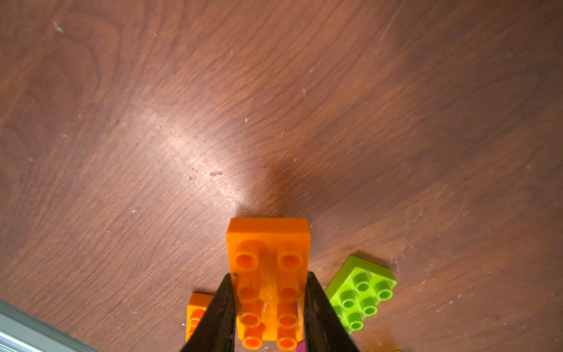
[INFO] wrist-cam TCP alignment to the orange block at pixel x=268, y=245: Left 0.2 centimeters, then up 2.8 centimeters
